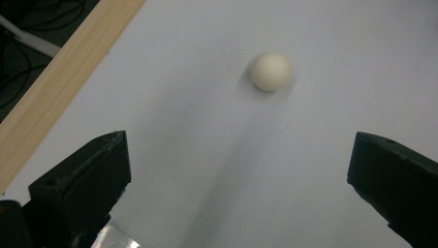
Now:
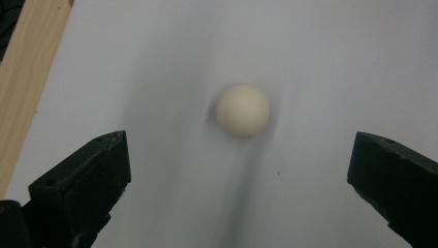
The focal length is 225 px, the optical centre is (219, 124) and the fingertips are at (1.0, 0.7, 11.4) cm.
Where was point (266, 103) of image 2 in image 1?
[288, 68]
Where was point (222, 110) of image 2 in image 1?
[254, 71]
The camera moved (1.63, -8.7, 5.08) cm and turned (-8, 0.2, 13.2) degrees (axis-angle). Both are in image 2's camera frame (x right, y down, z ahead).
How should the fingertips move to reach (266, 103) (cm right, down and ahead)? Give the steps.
Match in image 1: (288, 68)
Lens distortion: small
With the camera's turn undone = (288, 68) rotated by (8, -0.2, -13.2) degrees = (272, 18)
Disparity in y = 18 - 103 = -85 px
Pixels from centre = 18 - 124 = -106 px
Depth = (focal length * move down - pixels from centre * move ahead) / disparity = (225 * (-8.7) - (-106) * 5.08) / (-85) = (-1957.5 - (-538.48)) / (-85) = -1419.02 / (-85) = 16.7 cm
Right of the camera = (x - centre x) * depth / focal length = (266 - 219) * 16.7 / 225 = 3.5 cm
Down from the camera = (y - centre y) * depth / focal length = (103 - 124) * 16.7 / 225 = -1.6 cm
From the fingertips = (right, down, depth) - fingertips = (3.5, -1.6, 16.7) - (1.0, 0.7, 11.4) = (2.5, -2.3, 5.3) cm
Between the fingers? no
